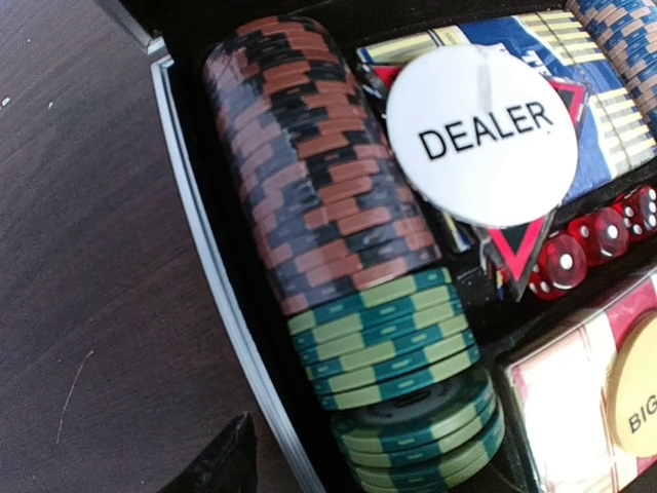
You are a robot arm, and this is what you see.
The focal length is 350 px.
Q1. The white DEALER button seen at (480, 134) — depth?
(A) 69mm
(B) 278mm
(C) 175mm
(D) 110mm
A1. (A) 69mm

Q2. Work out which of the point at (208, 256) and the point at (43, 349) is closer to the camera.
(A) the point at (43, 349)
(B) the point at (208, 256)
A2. (B) the point at (208, 256)

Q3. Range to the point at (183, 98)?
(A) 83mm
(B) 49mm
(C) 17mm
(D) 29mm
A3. (A) 83mm

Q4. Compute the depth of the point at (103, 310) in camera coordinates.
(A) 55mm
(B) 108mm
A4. (B) 108mm

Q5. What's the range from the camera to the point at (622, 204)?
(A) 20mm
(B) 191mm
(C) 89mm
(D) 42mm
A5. (C) 89mm

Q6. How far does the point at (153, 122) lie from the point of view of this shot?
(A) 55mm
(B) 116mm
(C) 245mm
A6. (B) 116mm

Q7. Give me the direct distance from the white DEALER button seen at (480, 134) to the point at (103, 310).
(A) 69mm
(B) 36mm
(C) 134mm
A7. (C) 134mm

